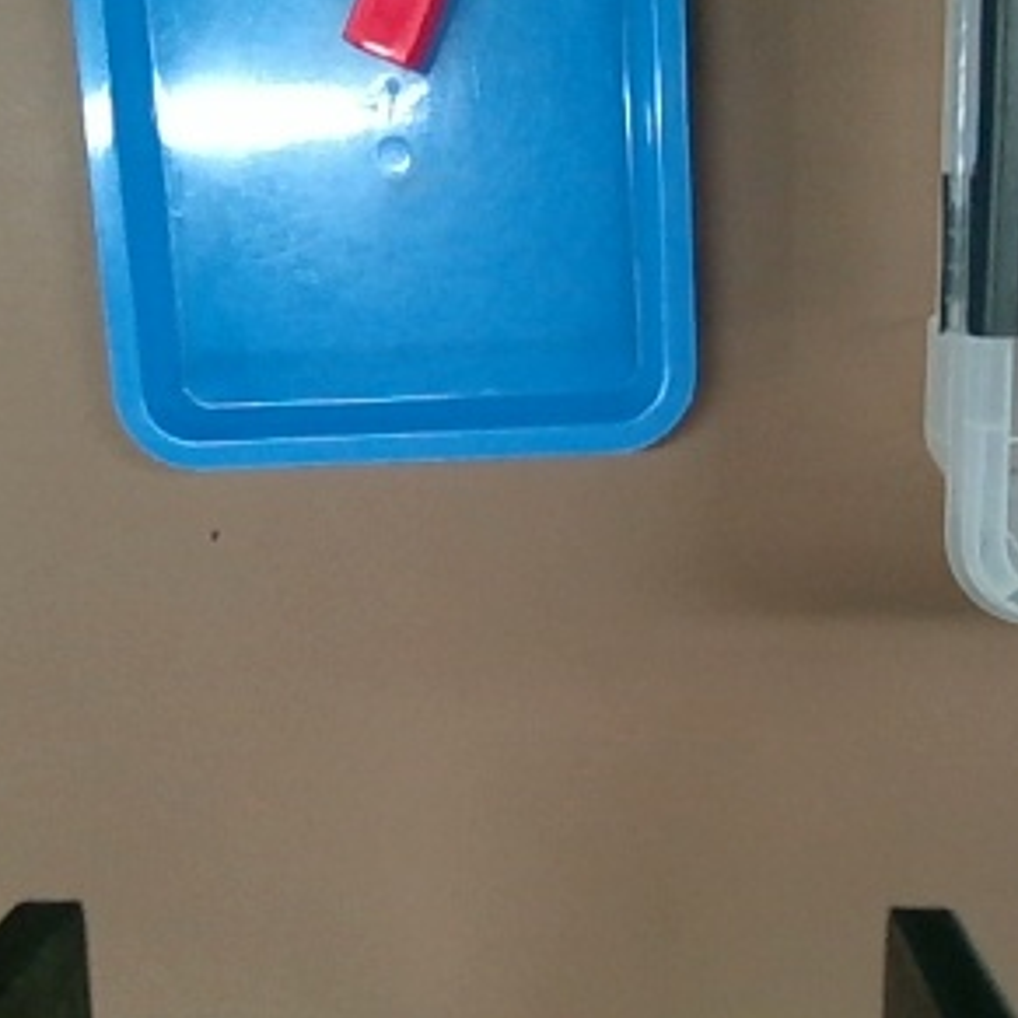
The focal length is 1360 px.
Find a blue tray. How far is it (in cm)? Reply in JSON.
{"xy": [369, 260], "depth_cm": 62.8}
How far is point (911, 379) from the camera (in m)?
0.632
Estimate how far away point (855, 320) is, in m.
0.627
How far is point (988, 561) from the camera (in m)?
0.477
